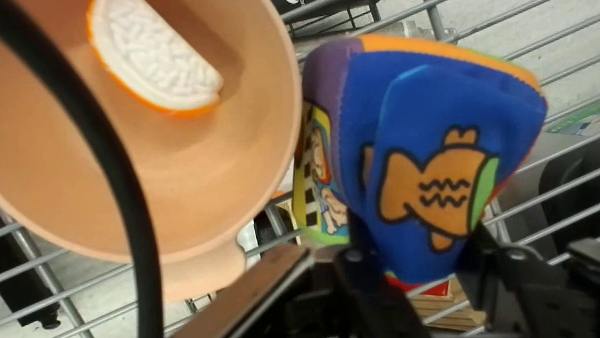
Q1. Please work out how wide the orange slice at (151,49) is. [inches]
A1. 1.2

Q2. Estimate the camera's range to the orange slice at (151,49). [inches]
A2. 6.9

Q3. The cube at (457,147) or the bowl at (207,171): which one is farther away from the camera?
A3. bowl

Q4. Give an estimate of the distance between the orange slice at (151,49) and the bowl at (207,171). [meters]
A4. 0.059

